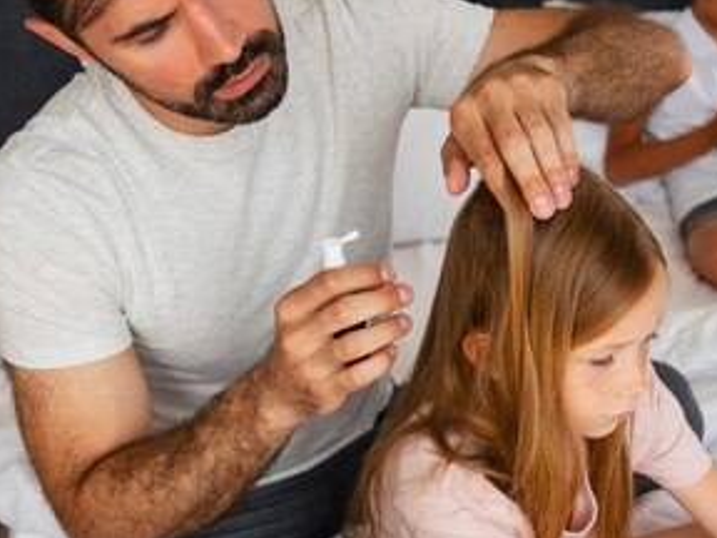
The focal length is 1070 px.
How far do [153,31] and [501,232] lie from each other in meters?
0.37

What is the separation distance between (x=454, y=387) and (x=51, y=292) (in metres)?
0.41

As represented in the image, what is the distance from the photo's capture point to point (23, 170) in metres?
1.12

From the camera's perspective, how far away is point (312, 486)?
126cm

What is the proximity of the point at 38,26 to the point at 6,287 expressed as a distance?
25 cm

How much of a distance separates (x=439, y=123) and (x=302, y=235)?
0.82 metres

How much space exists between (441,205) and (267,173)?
0.84m

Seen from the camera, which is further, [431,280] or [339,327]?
[431,280]

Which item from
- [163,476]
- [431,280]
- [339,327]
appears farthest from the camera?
[431,280]

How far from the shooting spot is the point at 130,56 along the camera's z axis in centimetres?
102

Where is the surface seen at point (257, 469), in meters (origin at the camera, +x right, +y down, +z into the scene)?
(-0.09, 0.19, 1.03)

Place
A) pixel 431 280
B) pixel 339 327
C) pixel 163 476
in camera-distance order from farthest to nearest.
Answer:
pixel 431 280 > pixel 163 476 > pixel 339 327

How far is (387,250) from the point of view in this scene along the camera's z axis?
1.37 meters

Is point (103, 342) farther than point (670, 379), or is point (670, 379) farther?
point (670, 379)

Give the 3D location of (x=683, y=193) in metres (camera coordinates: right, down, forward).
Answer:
(0.64, -0.15, 2.07)

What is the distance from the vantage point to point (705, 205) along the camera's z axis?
201cm

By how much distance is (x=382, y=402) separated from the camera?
1.38 m

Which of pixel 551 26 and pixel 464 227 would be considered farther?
pixel 551 26

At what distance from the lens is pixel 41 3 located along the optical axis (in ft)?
3.30

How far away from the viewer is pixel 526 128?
35.8 inches

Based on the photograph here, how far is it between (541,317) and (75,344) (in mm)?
462

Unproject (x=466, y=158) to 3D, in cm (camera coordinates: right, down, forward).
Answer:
(10, -10, 96)

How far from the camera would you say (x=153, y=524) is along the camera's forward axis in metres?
1.06
